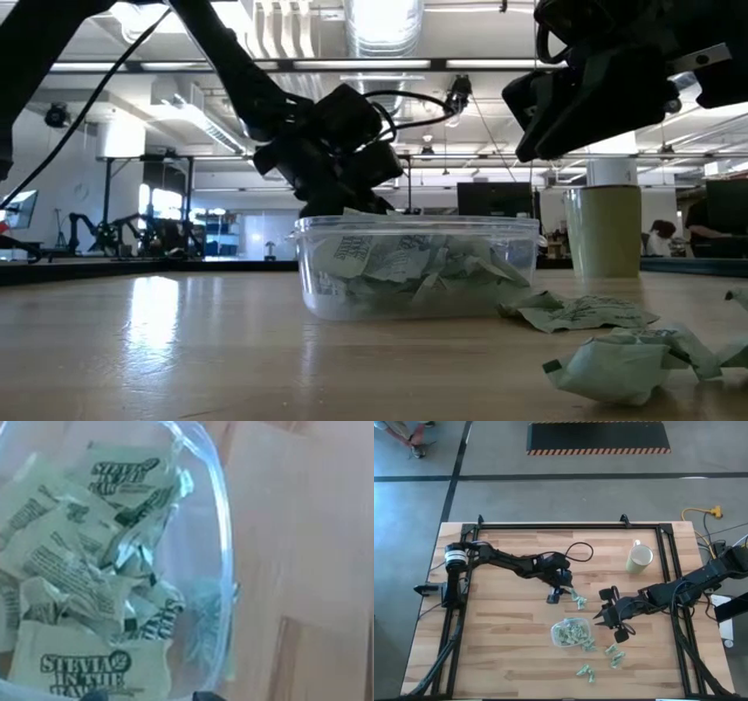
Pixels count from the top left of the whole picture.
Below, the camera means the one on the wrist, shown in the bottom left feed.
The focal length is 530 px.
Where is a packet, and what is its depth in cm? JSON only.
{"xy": [70, 672], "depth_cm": 19.2}
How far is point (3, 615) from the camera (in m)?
0.190
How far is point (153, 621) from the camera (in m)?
0.219
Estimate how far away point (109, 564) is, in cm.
21.2
